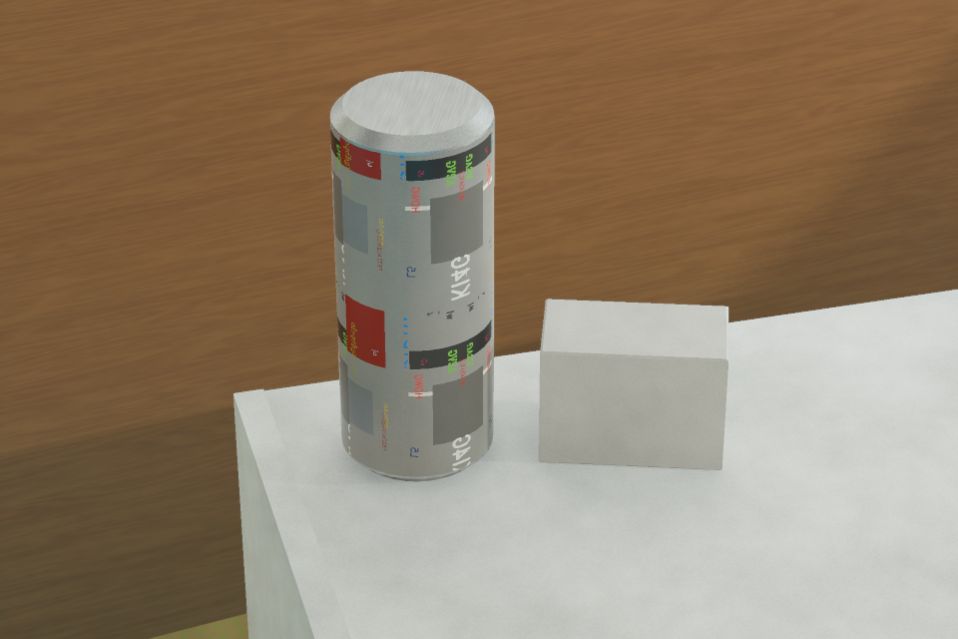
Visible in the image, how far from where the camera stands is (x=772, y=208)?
1894 mm

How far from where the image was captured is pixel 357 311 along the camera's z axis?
33.06 inches

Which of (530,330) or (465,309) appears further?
(530,330)

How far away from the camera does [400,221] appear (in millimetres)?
813

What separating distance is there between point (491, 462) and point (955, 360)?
0.183m

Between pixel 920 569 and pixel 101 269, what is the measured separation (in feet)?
3.130

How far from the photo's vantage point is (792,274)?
76.15 inches

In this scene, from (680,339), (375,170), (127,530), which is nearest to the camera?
(375,170)

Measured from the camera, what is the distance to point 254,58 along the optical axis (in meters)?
1.658

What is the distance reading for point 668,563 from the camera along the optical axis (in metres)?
0.833

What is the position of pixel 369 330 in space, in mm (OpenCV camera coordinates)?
(-36, 4, 840)

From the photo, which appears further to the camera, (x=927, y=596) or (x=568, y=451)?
(x=568, y=451)

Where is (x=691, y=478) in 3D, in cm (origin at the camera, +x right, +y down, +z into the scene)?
(7.3, 5.5, 87.4)

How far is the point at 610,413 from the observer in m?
0.868

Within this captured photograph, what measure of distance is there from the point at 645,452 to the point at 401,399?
3.50 inches

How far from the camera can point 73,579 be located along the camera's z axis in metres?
1.809

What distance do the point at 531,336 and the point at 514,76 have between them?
0.216m

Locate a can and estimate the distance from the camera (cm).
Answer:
[414, 273], 82.3 cm
